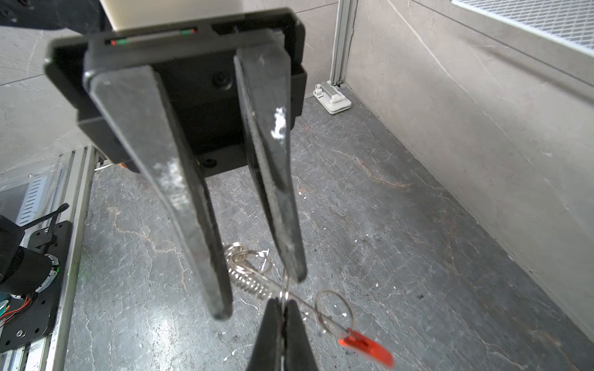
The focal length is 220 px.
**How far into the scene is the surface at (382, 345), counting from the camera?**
About 12.7 inches from the camera.

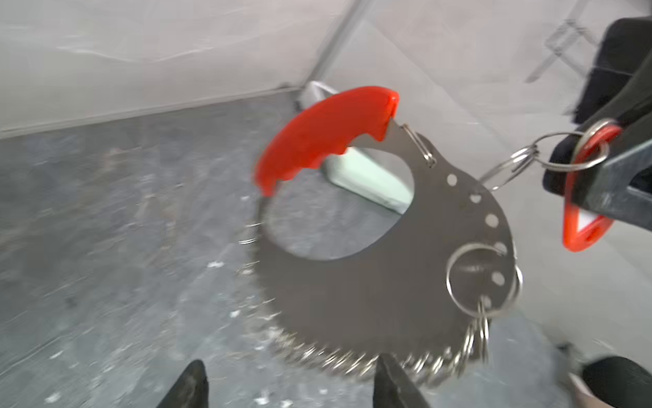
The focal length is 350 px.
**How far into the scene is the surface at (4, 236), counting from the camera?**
About 10.3 inches from the camera.

